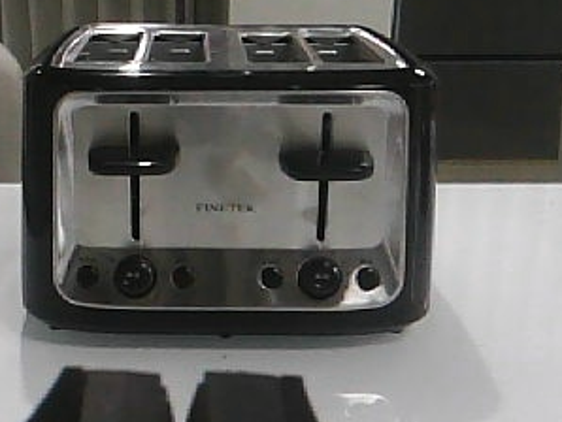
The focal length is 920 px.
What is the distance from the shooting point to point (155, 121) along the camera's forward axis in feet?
1.80

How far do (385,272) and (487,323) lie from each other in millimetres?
106

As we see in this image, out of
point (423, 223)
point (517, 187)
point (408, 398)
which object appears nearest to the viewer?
point (408, 398)

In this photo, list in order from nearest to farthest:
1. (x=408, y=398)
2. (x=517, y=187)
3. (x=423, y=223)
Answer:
(x=408, y=398)
(x=423, y=223)
(x=517, y=187)

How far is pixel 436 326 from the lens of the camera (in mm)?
640

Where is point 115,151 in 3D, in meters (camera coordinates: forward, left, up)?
(0.550, 0.099, 0.036)

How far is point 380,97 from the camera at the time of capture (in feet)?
1.82

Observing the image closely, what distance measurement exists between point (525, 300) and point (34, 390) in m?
0.36

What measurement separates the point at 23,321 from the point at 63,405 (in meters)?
0.54

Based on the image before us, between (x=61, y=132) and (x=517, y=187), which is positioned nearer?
(x=61, y=132)

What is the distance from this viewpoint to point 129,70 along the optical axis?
555 millimetres

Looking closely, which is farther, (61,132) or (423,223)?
(423,223)

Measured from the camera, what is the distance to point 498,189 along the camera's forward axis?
0.96 m

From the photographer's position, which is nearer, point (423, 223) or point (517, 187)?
point (423, 223)

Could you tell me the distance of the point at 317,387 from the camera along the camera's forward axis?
0.55 meters

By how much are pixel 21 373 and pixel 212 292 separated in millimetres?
127

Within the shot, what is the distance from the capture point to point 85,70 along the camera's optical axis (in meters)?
0.55

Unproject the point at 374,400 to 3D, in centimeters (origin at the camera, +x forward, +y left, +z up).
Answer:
(53.9, -5.3, -10.9)

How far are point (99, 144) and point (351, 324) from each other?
195mm

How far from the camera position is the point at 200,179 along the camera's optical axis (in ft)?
1.85

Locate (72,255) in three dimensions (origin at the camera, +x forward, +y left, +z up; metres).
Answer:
(0.573, 0.131, -0.028)

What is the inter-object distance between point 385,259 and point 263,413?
0.49m

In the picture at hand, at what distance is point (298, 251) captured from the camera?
0.58 m
